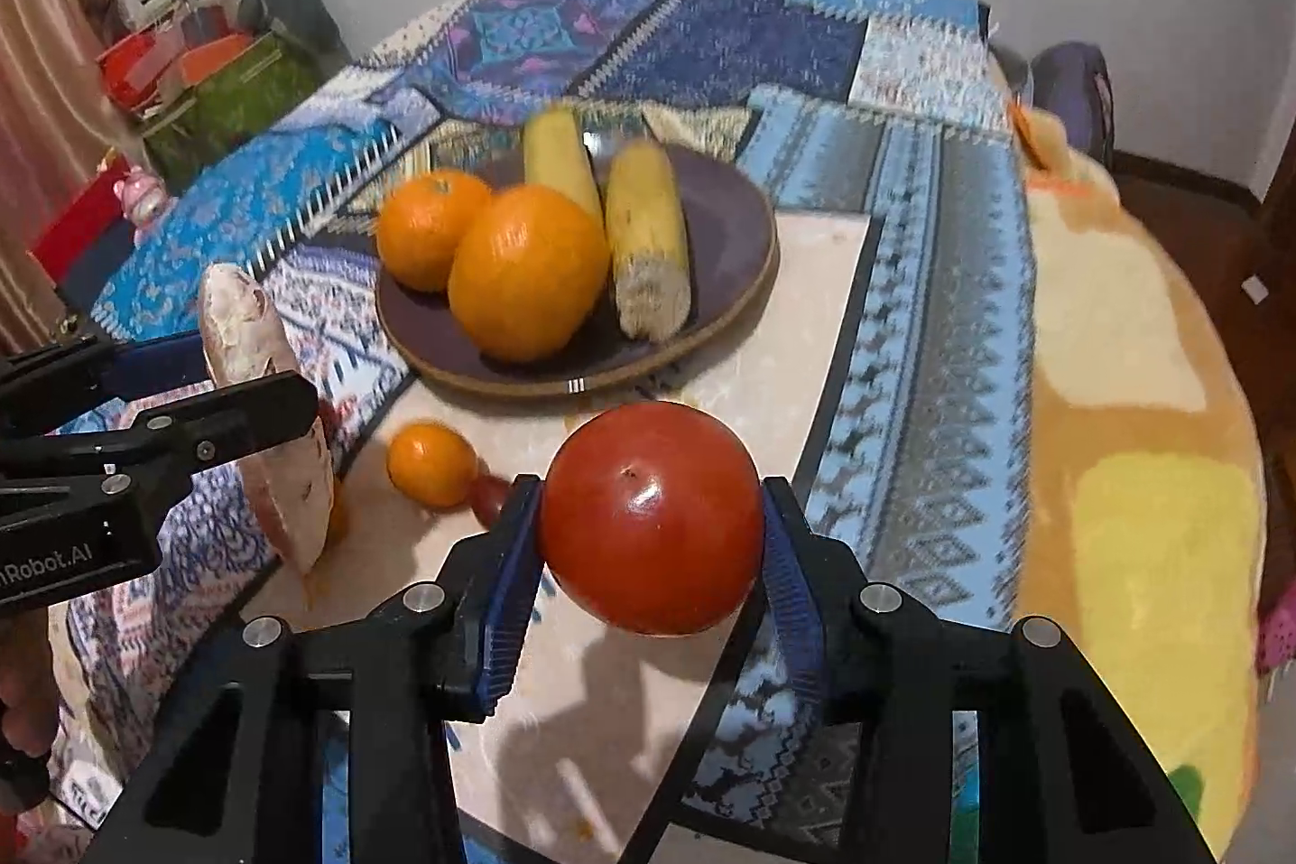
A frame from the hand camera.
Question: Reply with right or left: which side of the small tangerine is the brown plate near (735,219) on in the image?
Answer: right

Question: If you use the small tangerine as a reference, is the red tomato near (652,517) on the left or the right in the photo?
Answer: right

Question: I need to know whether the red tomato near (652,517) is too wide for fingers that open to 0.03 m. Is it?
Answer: Yes

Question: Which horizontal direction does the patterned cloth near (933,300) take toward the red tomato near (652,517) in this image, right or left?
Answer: left

